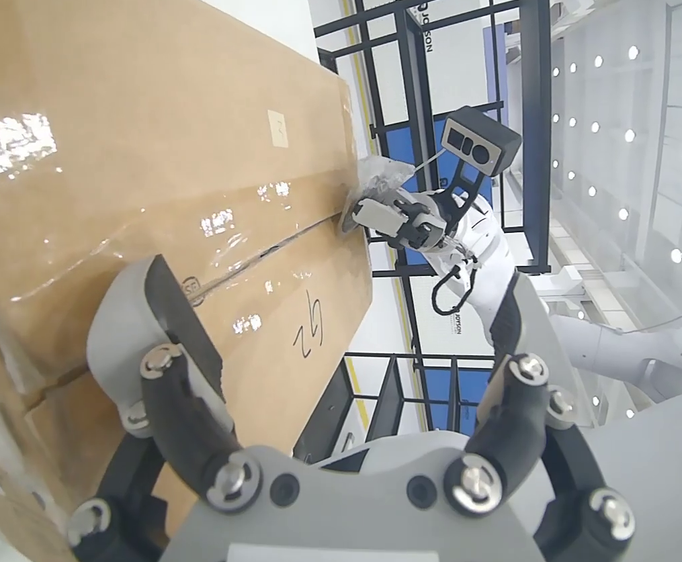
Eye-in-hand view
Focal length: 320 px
<question>Quick one: depth of the spot at (384, 79) in cm?</question>
<answer>267 cm</answer>
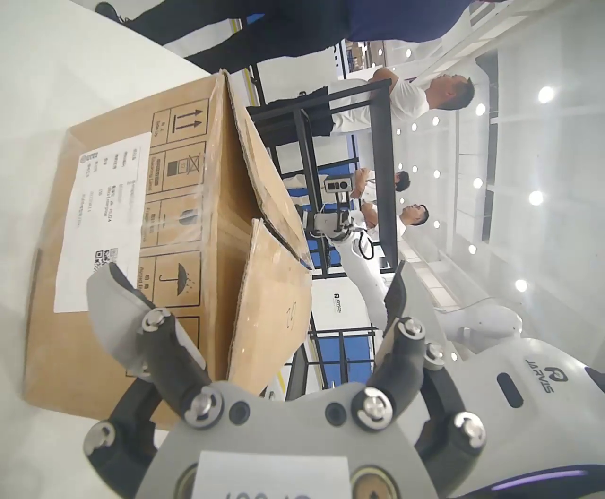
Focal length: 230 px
<question>Quick one: depth of the spot at (300, 183) in cm?</question>
<answer>291 cm</answer>
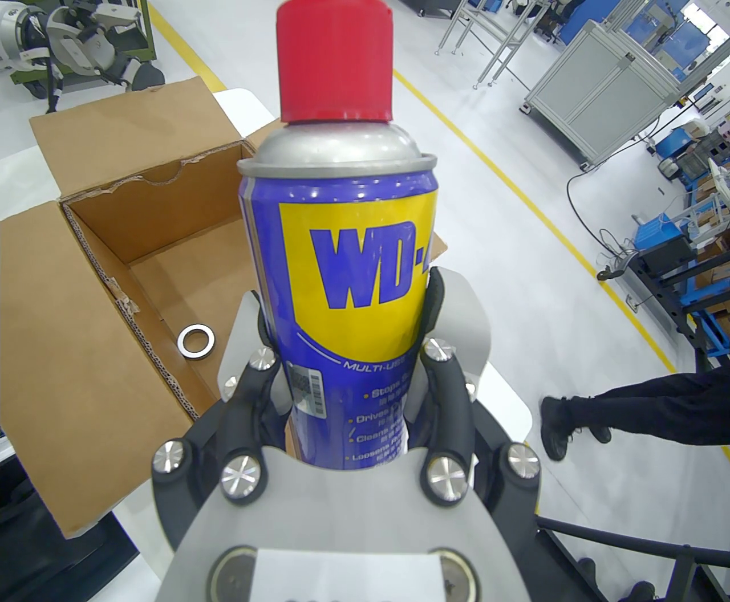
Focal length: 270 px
<question>Quick one: depth of the spray can @ (337, 240) in cm?</question>
<answer>7 cm</answer>
